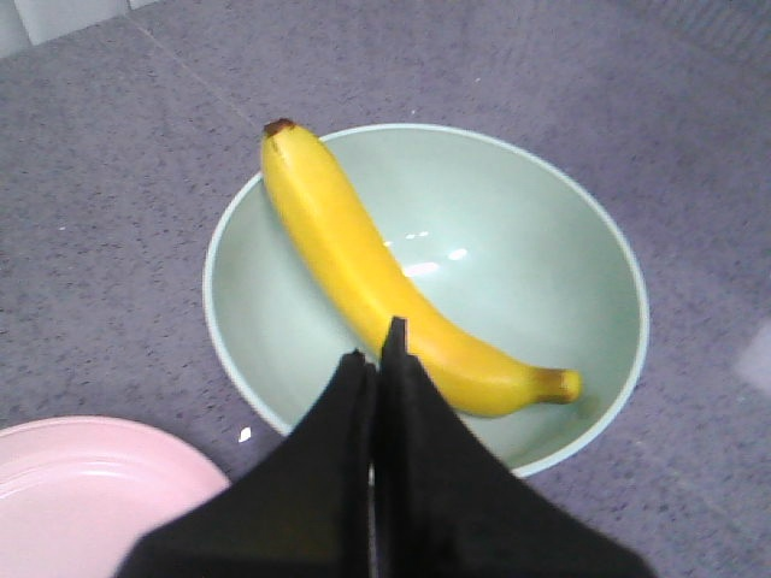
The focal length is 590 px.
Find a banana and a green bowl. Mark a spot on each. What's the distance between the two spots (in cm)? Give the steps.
Banana: at (480, 379), depth ≈ 28.3 cm
Green bowl: at (512, 249), depth ≈ 33.8 cm
Offset in the image plane ≈ 6.9 cm
Depth offset = 33.8 - 28.3 = 5.5 cm
Straight-line distance = sqrt(offset in the image plane^2 + depth offset^2) = sqrt(6.9^2 + 5.5^2) = 8.8 cm
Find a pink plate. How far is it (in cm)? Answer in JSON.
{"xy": [87, 482], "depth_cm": 28.5}
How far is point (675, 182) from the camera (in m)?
0.45
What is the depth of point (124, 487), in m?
0.28
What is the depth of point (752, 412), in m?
0.34
